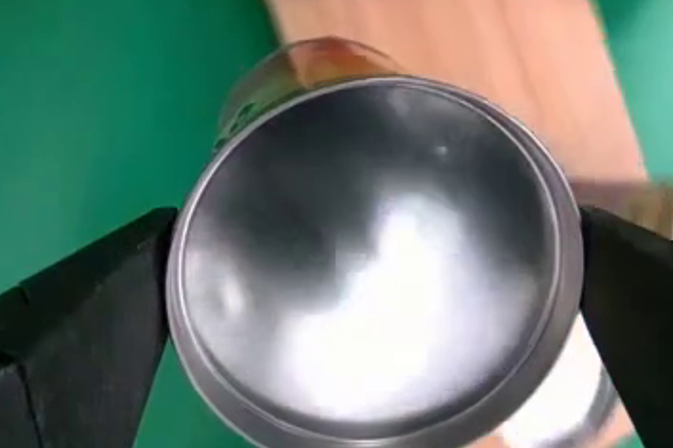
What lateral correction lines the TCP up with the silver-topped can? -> Left: 0.003m
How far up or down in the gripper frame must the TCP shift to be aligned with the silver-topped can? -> Down: 0.002m
